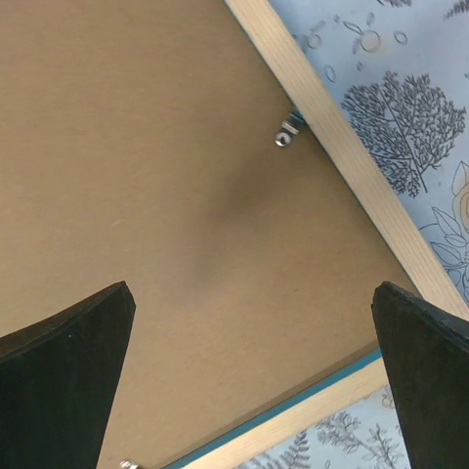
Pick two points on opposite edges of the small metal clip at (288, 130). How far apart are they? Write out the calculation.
Physical span ≈ 1.7 cm
Endpoints: (277, 145), (300, 115)
Apparent span = sqrt((300 - 277)^2 + (145 - 115)^2) = 38 px
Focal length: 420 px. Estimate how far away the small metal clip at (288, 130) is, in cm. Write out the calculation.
Distance = focal length * physical span / apparent span = 420 * 1.7 / 38 = 18.8 cm
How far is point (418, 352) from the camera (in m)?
0.108
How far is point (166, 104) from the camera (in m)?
0.202
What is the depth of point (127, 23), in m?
0.199
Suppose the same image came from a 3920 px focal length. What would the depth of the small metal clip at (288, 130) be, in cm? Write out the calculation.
Distance = focal length * physical span / apparent span = 3920 * 1.7 / 38 = 175.4 cm
